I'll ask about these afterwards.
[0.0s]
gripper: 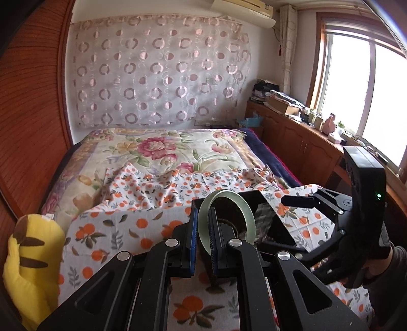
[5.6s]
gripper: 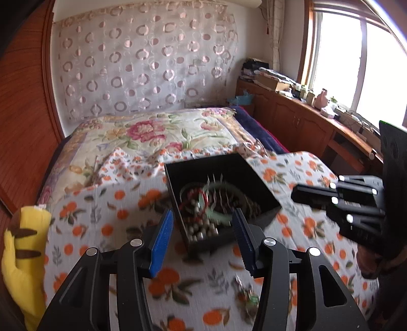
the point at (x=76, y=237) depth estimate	0.6 ft
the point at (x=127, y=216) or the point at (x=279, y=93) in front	the point at (x=127, y=216)
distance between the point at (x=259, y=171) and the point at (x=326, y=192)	0.6 ft
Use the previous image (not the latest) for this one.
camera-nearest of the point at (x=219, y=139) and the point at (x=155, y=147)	the point at (x=155, y=147)
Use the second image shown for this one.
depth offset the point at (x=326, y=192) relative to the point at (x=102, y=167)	-1.5 ft
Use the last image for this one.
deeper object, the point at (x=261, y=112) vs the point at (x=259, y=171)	the point at (x=261, y=112)
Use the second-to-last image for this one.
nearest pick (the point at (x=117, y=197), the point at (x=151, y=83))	the point at (x=117, y=197)
